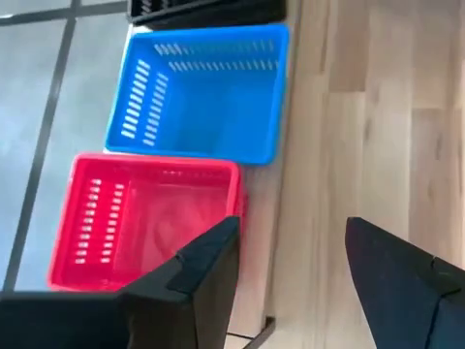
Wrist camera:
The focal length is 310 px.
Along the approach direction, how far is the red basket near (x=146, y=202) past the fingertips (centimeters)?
19.4
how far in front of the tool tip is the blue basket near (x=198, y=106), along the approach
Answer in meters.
0.241
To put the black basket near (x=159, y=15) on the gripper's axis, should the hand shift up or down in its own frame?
up
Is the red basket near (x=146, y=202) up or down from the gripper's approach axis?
down
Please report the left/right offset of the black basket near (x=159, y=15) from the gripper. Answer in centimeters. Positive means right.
-12.7
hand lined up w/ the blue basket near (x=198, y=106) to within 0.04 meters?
no
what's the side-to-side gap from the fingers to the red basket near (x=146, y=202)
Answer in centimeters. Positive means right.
-13.7
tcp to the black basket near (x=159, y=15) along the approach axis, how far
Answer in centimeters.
26.5
